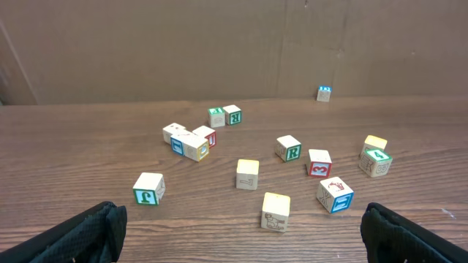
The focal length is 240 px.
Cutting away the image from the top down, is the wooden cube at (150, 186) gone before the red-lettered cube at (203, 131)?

No.

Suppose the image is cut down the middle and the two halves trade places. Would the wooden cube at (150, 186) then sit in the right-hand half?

Yes.

